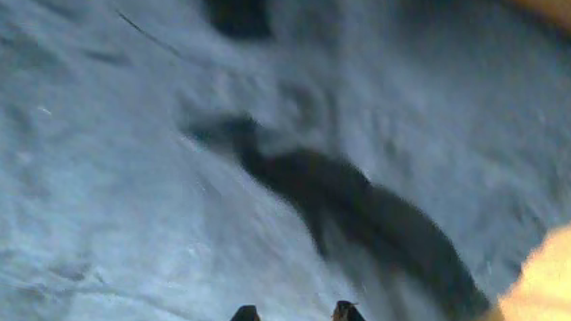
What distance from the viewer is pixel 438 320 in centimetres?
19.8

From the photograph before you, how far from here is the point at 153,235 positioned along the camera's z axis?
21.3 centimetres

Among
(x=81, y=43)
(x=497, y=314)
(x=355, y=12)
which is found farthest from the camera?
(x=497, y=314)

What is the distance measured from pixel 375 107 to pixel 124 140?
0.107 m

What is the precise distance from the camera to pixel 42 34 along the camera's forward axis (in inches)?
6.77

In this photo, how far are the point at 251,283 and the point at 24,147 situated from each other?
0.123 metres

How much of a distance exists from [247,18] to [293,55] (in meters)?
0.020

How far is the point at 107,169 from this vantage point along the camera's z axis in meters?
0.199

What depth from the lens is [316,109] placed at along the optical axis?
163 mm

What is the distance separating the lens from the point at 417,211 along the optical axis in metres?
0.176

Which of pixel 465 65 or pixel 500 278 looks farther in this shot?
pixel 500 278

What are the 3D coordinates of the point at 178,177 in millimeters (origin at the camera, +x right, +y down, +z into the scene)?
(-46, 8, 192)

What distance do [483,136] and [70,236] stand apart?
19.9 cm

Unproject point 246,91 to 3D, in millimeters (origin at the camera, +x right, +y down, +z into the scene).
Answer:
(-14, -26, 165)

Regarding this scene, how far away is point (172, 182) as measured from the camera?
7.67 inches

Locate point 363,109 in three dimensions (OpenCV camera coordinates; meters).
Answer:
(0.028, -0.018, 0.159)

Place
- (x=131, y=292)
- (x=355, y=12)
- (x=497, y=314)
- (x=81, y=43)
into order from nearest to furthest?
(x=355, y=12) → (x=81, y=43) → (x=497, y=314) → (x=131, y=292)

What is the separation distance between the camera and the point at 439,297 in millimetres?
194

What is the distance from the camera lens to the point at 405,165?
0.166m

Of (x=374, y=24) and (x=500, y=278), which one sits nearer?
(x=374, y=24)

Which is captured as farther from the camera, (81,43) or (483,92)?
(81,43)

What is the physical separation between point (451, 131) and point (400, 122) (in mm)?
18

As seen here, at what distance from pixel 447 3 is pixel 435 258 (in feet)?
0.346
